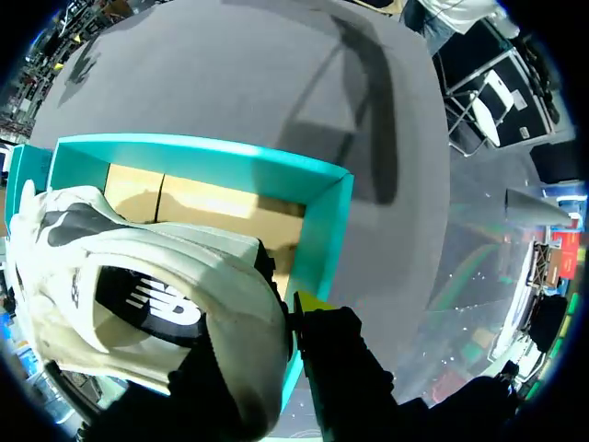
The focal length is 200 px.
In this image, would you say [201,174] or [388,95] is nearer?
[201,174]

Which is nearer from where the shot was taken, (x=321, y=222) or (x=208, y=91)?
(x=321, y=222)

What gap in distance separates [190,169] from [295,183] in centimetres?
11.8

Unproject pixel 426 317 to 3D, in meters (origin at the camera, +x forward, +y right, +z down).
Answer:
(0.288, 0.286, 0.200)

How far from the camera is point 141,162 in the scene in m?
0.190

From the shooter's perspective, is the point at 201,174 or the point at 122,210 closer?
the point at 201,174

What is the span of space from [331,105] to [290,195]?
0.174m

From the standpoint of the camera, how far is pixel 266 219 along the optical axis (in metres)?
0.254

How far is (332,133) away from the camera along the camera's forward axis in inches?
10.50

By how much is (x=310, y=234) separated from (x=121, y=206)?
0.989 feet

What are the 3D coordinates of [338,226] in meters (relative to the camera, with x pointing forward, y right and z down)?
(0.127, 0.034, 0.004)

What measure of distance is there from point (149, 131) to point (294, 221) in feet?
0.948

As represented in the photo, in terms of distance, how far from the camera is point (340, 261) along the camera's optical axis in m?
0.271

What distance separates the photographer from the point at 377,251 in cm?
27.5

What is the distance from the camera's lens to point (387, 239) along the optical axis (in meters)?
0.276

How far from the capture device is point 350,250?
0.272 metres

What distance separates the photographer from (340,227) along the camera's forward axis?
0.127 m
